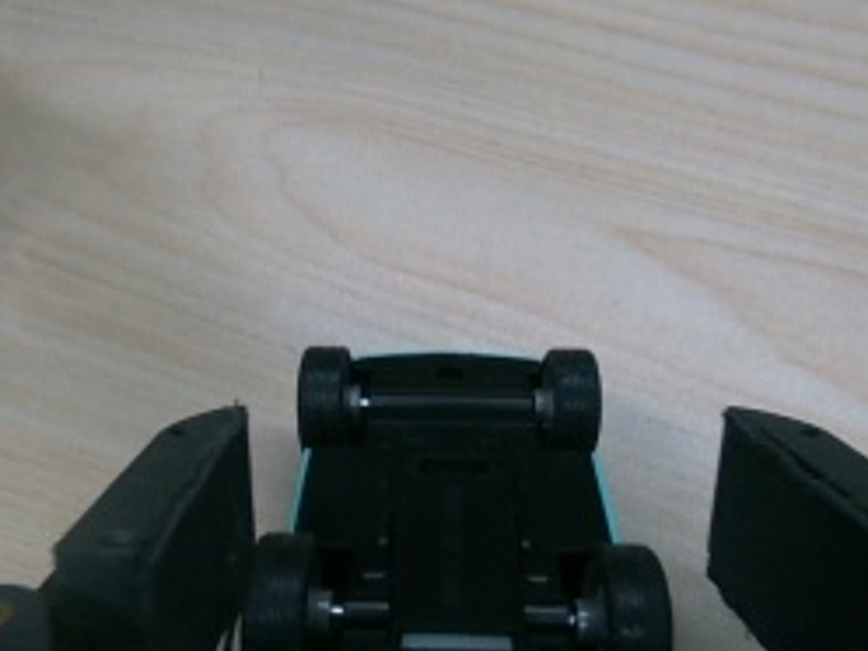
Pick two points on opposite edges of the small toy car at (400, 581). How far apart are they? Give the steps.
Actual size: about 3.6 cm
Opposite edges: (250, 579), (667, 585)
Size in pixels = sqrt((667 - 250)^2 + (585 - 579)^2) = 417 px
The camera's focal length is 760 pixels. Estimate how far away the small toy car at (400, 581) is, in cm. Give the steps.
Distance from the camera = focal length * actual size / size in pixels = 760 * 3.6 / 417 = 6.6 cm
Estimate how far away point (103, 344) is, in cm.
13.1
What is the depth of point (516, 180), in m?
0.146
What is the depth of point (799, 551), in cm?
7.5
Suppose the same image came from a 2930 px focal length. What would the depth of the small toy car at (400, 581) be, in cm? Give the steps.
Distance from the camera = focal length * actual size / size in pixels = 2930 * 3.6 / 417 = 25.3 cm
